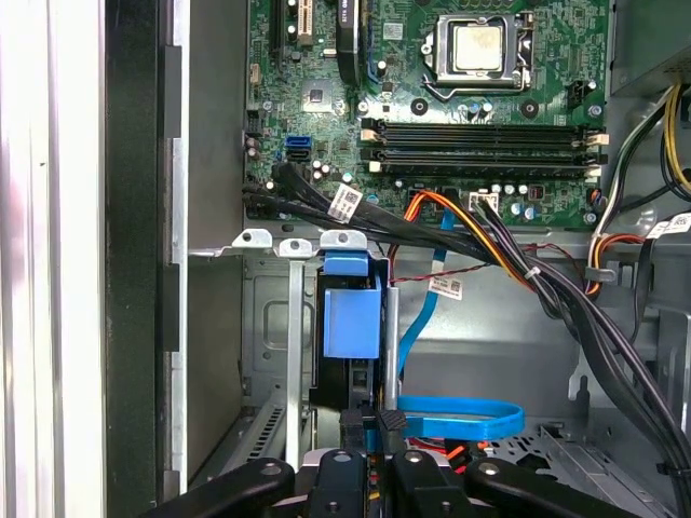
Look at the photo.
Pixel (659, 109) is at a depth of 276 mm.
From pixel (117, 369) to pixel (270, 490) it is 82 mm.
In camera coordinates, pixel (270, 490) has a depth of 98 mm.
Pixel (365, 193) has a depth from the camera of 297 mm.
Of the two, pixel (117, 369) and pixel (449, 217), the farther is pixel (449, 217).
The image puts pixel (271, 148) at a depth of 299 mm.
